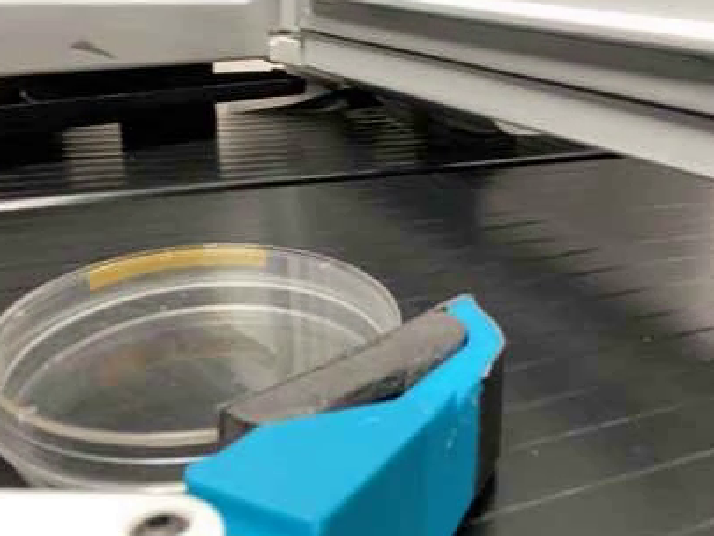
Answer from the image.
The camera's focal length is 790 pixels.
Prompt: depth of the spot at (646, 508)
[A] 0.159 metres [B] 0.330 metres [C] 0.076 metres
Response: [A]

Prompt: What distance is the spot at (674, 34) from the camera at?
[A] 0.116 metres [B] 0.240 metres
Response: [B]

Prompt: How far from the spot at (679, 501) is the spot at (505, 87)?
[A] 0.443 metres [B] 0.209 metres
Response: [B]

